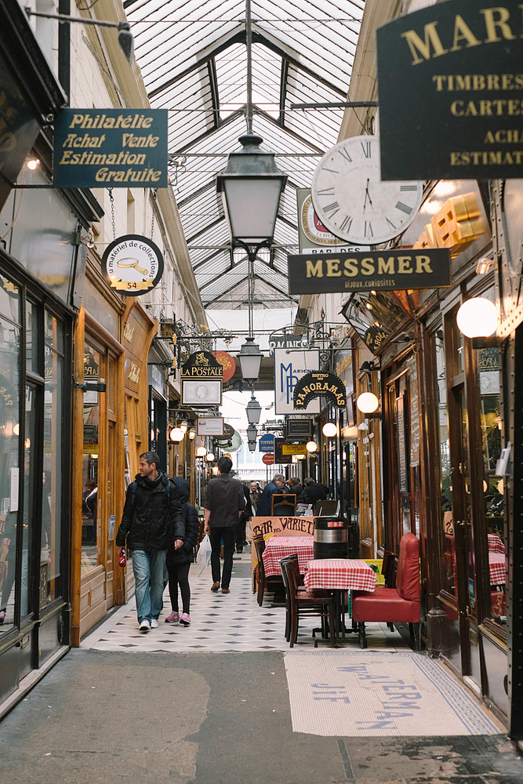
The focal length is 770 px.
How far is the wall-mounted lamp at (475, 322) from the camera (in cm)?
529.3
